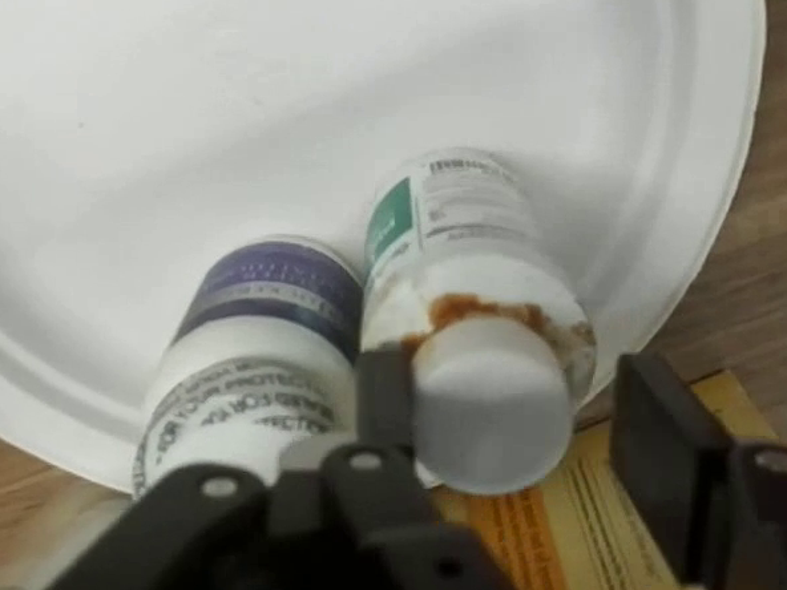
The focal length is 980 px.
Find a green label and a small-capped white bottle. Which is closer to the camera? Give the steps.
Green label: pixel (394, 214), depth ≈ 20.6 cm
Small-capped white bottle: pixel (476, 307), depth ≈ 16.5 cm
Compare the depths: 16.5 < 20.6
Closer: small-capped white bottle
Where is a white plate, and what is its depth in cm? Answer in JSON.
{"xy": [134, 12], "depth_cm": 22.5}
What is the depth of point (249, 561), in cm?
11.4
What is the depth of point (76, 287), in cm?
25.1
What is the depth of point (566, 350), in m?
0.167
